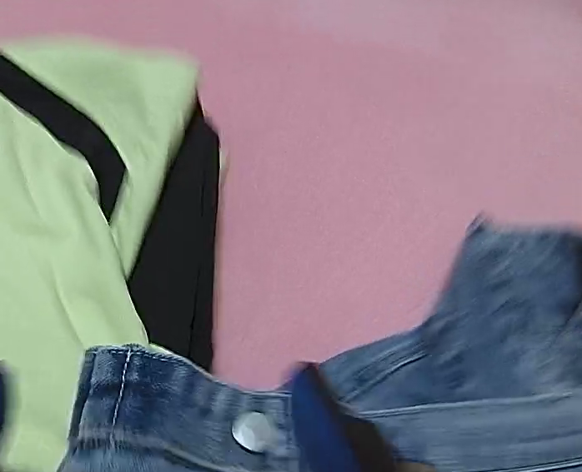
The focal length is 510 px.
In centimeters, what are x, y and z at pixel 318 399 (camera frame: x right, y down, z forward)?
(0.7, 3.4, 10.4)

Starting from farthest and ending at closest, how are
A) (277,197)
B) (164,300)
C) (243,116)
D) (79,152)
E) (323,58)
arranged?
(323,58), (243,116), (277,197), (79,152), (164,300)

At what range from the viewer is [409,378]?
222 millimetres

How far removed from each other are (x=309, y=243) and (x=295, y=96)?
0.163m

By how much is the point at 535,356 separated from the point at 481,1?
2.089 feet

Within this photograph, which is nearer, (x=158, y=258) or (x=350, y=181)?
(x=158, y=258)

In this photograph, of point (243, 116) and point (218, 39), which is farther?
point (218, 39)

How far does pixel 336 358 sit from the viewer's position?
0.225m

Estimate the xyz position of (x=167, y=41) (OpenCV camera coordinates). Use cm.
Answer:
(-11.2, -18.9, 46.2)

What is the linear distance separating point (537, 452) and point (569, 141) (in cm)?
32.7

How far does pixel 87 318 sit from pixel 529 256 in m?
0.238

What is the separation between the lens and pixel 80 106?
0.907ft

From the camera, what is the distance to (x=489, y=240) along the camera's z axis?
0.866 ft

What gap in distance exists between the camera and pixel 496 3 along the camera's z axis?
707mm

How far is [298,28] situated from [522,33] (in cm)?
34.4

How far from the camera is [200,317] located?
0.221 metres

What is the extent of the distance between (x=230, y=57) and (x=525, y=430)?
37.9 cm

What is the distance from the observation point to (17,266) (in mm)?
203

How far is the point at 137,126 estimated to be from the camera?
265 mm

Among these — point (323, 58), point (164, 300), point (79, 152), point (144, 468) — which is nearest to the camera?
point (144, 468)

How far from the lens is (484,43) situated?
56.7cm

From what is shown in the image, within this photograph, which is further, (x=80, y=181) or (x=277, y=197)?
(x=277, y=197)

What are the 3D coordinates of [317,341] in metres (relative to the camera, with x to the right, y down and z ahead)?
(0.014, 0.051, 0.249)
